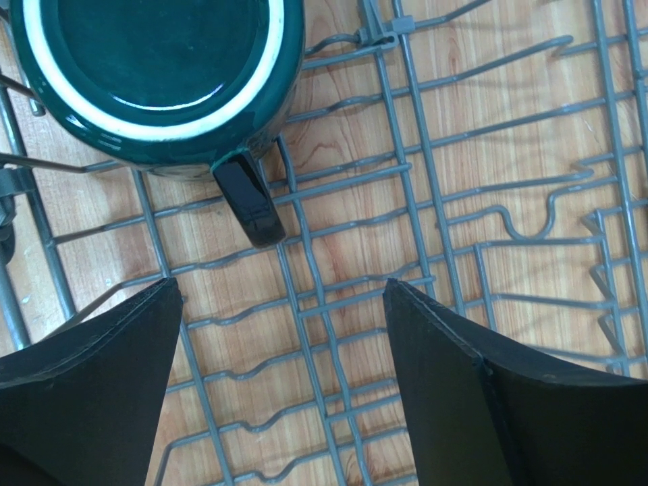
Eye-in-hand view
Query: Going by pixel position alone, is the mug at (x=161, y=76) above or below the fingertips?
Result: above
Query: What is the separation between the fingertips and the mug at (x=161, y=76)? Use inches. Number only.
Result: 3.0
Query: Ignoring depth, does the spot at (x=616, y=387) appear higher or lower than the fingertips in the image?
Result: lower
